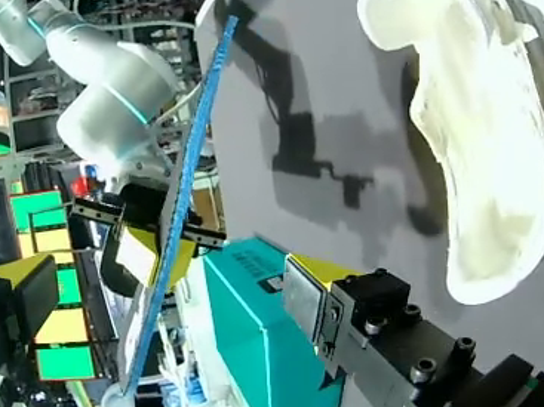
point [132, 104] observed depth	35.0 cm.
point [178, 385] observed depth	474.7 cm.
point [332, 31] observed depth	35.2 cm.
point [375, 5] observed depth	10.3 cm.
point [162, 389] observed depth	509.4 cm.
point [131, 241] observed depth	18.2 cm.
